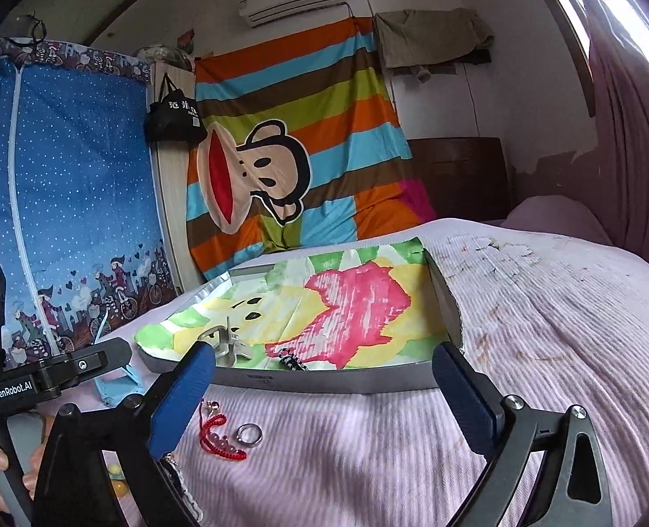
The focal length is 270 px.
Please tell me the depth of pixel (208, 64) as seen from the camera. Measure in mm. Roughly is fine. Use a full sentence.
As far as I can tell, pixel (208, 64) is 1344 millimetres from the camera.
Between pixel (351, 202) and pixel (454, 332), how far is it? Measure in mm. Roughly is fine. Tell me briefly.
From pixel (454, 332) to pixel (351, 202) it is 1150 millimetres.
At which pixel can you see a black bag, and how far away, in mm?
(174, 115), 1007 millimetres
